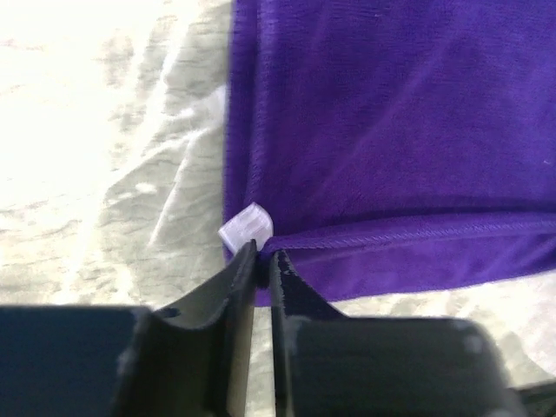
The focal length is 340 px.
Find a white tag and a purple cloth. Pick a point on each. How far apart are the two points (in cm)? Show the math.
White tag: pixel (252, 223), depth ≈ 16.6 cm
Purple cloth: pixel (391, 135), depth ≈ 18.3 cm
Gap in the image plane ≈ 8.7 cm
Depth gap = 18.3 - 16.6 = 1.7 cm
Straight-line distance = √(gap in the image plane² + depth gap²) = √(8.7² + 1.7²) = 8.9 cm
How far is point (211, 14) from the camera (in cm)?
13.7
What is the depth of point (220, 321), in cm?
6.7
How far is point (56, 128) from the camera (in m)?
0.14
